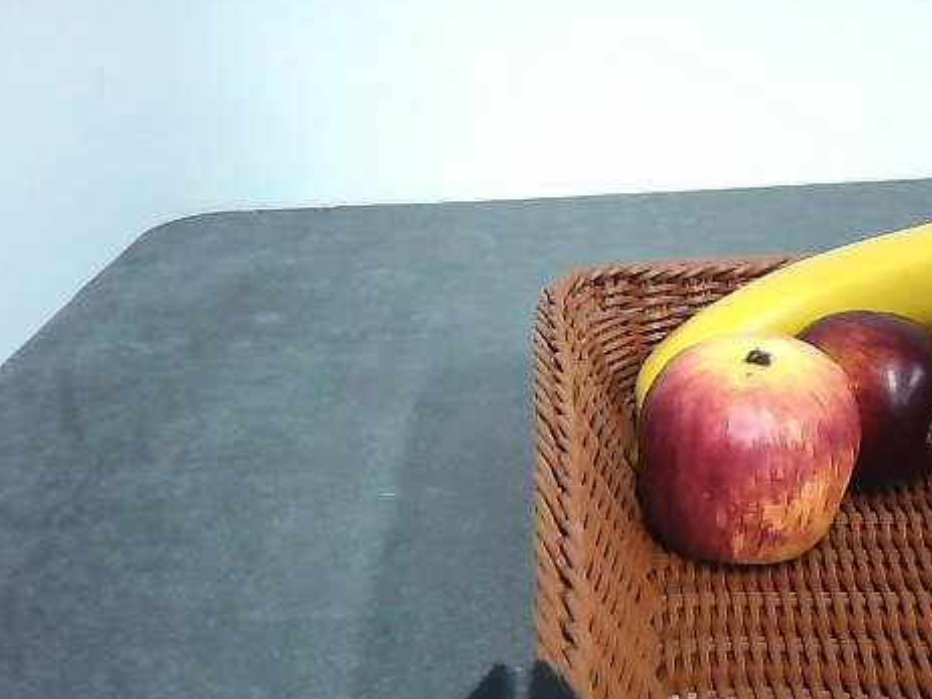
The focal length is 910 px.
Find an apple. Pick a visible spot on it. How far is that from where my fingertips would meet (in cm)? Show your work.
Where the fingertips would meet: pixel (529, 690), depth ~ 12.3 cm
Apple: pixel (745, 424), depth ~ 27.2 cm
Ahead = object depth - fingertip depth = 27.2 - 12.3 = 14.9 cm
Right of the fingertips ~ 6.6 cm
Down from the fingertips ~ -4.4 cm
Distance = sqrt(ahead**2 + right**2 + down**2) = sqrt(14.9**2 + 6.6**2 + (-4.4)**2) = 16.9 cm
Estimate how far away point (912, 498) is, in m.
0.339
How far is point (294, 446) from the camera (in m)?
0.409
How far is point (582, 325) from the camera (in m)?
0.382
